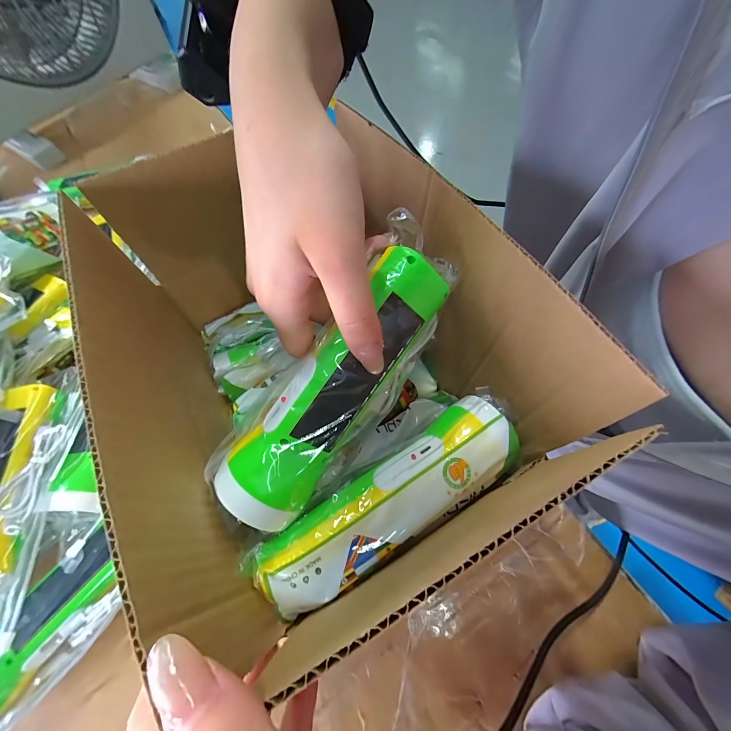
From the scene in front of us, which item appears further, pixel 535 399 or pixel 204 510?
pixel 535 399

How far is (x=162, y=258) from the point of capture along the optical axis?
247 millimetres

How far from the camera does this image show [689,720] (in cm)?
17.0

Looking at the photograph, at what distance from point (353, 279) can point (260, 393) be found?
0.167 m

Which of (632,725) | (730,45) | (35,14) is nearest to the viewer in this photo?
(730,45)

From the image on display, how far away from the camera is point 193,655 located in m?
0.085

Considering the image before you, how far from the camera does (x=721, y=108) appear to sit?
0.127 meters

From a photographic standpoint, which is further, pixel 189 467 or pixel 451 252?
pixel 451 252

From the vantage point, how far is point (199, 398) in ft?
0.790

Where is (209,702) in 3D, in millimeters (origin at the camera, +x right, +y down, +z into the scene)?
(-38, 82, 78)

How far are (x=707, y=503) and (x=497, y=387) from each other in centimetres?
13.6

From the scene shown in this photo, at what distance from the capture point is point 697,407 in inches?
7.83

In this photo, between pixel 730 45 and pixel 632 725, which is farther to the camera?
pixel 632 725

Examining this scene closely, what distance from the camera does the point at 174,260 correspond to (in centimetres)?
25.5

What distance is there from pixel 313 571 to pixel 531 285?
182 millimetres

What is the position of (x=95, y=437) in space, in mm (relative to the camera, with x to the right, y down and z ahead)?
(-99, 26, 118)

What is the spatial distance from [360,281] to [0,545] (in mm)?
323

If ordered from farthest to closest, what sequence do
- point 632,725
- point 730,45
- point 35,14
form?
point 35,14 > point 632,725 > point 730,45

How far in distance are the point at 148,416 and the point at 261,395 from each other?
115 millimetres

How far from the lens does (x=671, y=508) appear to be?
0.203 metres

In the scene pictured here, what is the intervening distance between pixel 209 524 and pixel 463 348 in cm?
19.0

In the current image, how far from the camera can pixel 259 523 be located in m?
0.171

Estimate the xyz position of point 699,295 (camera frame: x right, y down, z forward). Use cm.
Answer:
(18.8, -3.9, 18.1)
